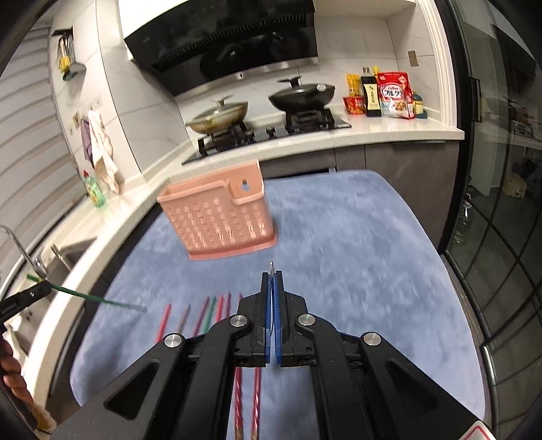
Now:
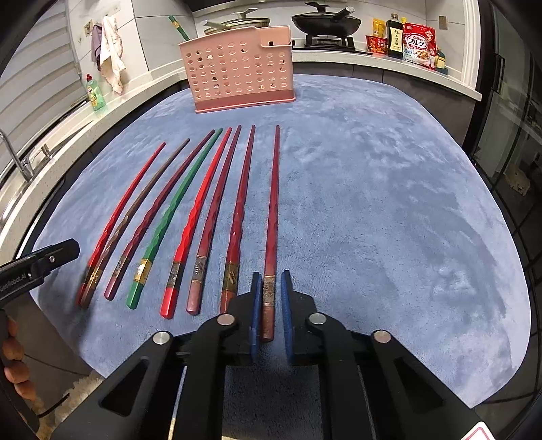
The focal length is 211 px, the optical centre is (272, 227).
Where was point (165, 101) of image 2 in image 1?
[160, 221]
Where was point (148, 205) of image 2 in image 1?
hidden
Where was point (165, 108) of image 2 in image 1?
[162, 237]
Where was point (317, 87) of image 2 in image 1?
[298, 209]
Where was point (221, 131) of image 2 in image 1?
[215, 300]
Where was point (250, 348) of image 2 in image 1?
on the gripper
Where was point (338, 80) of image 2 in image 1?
[319, 186]
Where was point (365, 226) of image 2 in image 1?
hidden
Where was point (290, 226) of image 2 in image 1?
[271, 403]
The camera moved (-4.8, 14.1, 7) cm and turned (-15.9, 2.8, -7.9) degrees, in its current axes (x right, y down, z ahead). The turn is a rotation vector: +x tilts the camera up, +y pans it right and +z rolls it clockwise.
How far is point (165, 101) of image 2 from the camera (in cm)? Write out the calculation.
Match in image 1: (160, 221)
Lens distortion: too large to triangulate
Depth: about 47.2 cm
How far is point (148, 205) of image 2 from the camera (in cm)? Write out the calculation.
Match in image 1: hidden, so can't triangulate
Depth: about 18.3 cm
